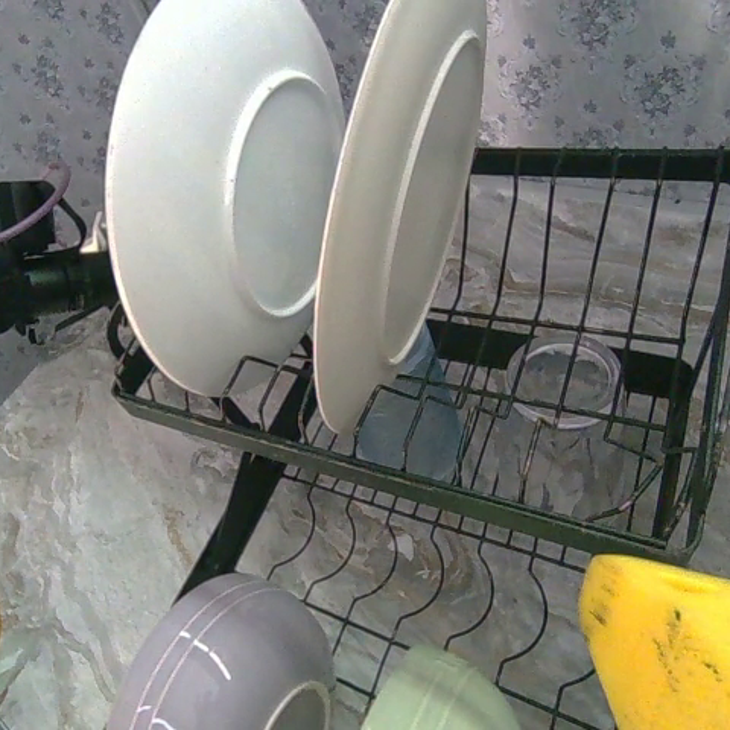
According to the wrist camera, the plate at (224,143) sits relative to the claw's center line at 0.052 meters up.
In the pointing direction, the distance still to close between the jaws and the plate at (224,143) is 0.178 meters.
In the photo, the plate at (224,143) is found to the left of the gripper.
